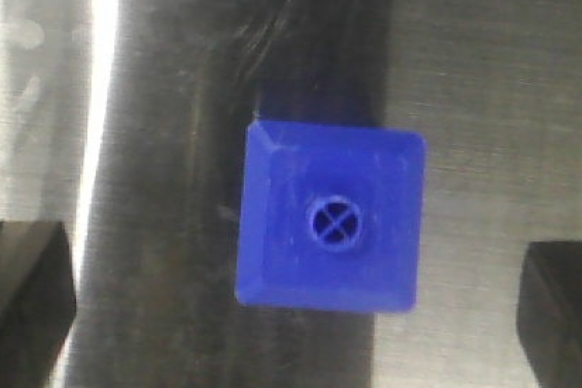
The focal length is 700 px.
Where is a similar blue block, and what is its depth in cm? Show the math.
Location: (333, 194)
Opposite edges: (241, 211), (421, 223)
Apparent size = √((421 - 241)² + (223 - 211)²) = 180 px
True size ≈ 4.5 cm
Distance from the camera = focal length · true size / apparent size = 700 · 4.5 / 180 = 17.5 cm
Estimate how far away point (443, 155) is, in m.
0.24
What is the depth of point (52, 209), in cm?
23.9
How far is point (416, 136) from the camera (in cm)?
17.7
